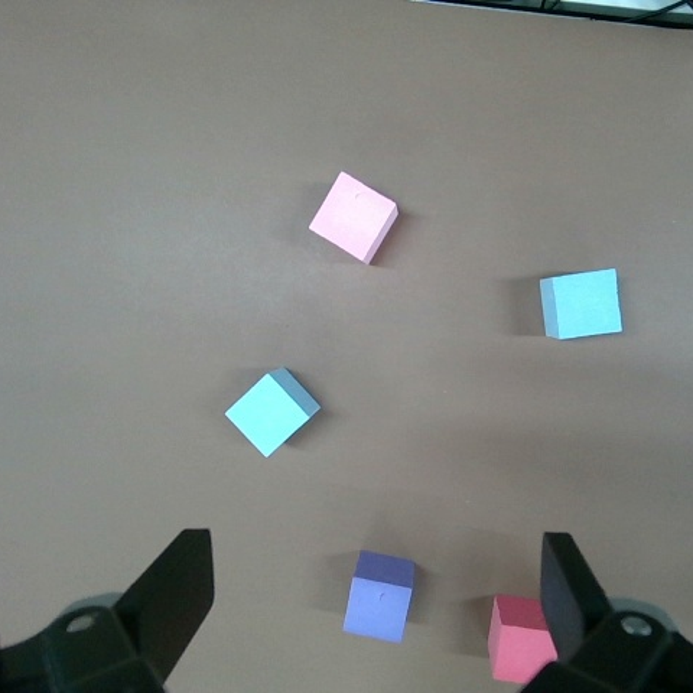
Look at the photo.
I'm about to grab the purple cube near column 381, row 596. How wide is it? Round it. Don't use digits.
six centimetres
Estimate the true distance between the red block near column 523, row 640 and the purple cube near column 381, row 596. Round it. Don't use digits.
fifteen centimetres
